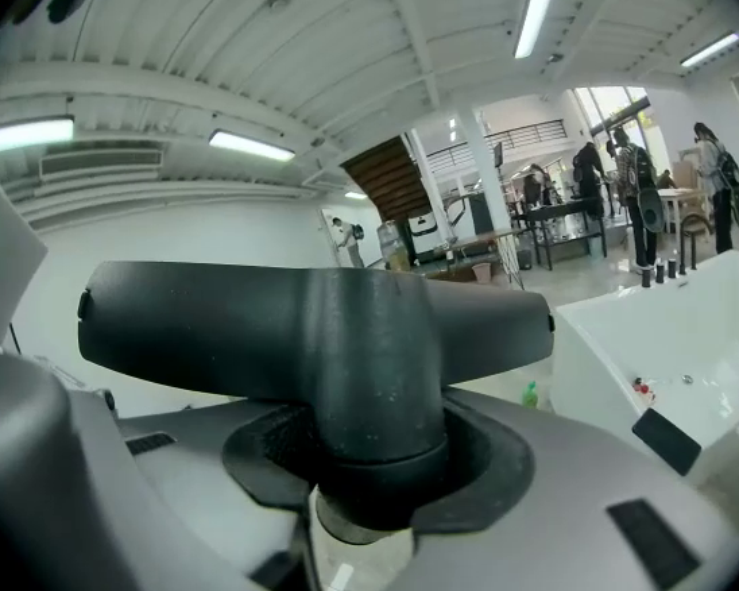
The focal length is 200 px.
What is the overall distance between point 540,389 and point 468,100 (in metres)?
3.687

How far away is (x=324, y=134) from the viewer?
254.3 cm

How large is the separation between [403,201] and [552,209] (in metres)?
3.116

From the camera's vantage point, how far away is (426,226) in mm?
3811

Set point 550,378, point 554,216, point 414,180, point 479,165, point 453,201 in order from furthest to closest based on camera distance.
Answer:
point 414,180, point 453,201, point 479,165, point 554,216, point 550,378

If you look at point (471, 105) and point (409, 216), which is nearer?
point (471, 105)

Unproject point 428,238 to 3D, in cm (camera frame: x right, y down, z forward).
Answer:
(116.7, -113.9, 387.3)

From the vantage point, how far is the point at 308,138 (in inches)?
96.21

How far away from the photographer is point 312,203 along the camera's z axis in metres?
4.712

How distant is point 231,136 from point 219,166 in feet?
3.961

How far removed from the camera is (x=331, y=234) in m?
5.064

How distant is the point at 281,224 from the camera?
3765 mm

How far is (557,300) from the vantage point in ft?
5.387

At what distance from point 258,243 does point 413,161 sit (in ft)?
10.841

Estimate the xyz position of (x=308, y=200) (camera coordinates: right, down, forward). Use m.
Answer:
(-1.510, -2.294, 4.578)

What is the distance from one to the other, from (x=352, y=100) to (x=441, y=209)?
232.8 centimetres

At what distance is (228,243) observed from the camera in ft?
9.207

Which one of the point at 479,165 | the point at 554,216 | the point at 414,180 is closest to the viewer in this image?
the point at 554,216

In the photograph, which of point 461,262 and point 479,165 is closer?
point 479,165

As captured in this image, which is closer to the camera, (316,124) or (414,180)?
(316,124)

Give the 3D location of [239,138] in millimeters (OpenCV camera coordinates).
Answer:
(-1351, -1575, 1561)

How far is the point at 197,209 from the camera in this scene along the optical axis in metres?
2.374

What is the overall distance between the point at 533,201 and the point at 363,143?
10.141ft
